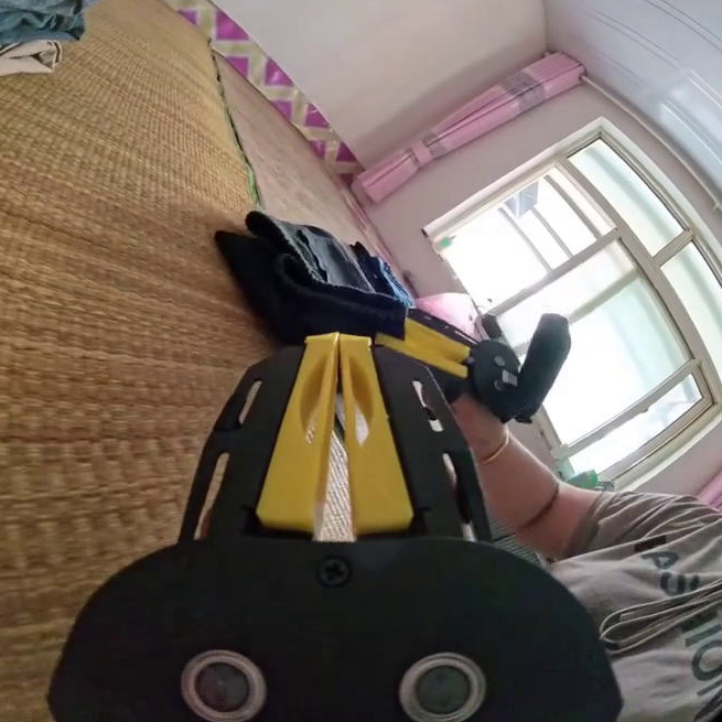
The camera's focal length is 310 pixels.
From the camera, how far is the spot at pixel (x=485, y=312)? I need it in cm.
Approximately 260.4 cm
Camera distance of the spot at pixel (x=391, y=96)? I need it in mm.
Approximately 2227 mm
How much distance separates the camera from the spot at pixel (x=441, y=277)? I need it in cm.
Approximately 260.4 cm
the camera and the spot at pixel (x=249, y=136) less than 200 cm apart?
Yep
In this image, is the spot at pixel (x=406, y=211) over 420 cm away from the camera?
Nope
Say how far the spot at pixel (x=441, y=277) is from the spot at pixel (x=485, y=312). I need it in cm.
Approximately 50.1 cm
